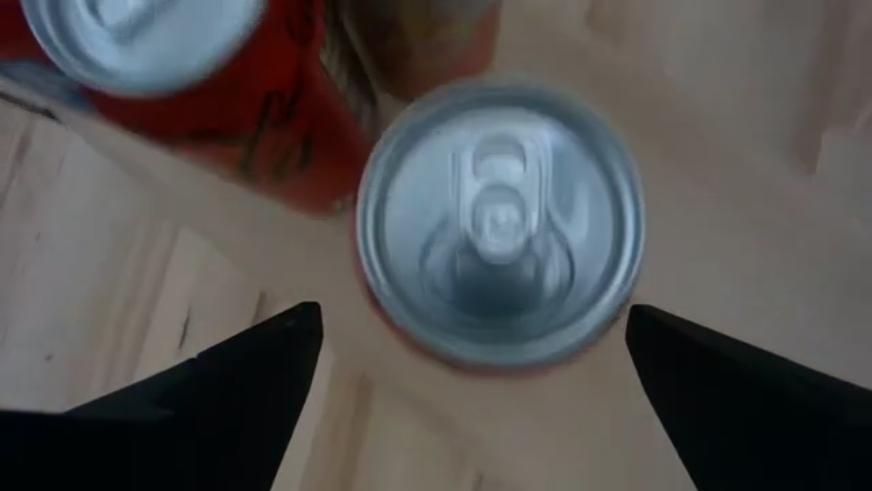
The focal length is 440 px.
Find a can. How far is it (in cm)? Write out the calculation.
Position in the image: (500, 206)
Opposite edges: (500, 83), (500, 371)
Apparent size = 371 - 83 = 288 px
True size ≈ 5.9 cm
Depth = focal length * true size / apparent size = 440 * 5.9 / 288 = 9.0 cm
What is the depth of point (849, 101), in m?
0.247
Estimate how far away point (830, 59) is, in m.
0.250
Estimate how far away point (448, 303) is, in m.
0.088
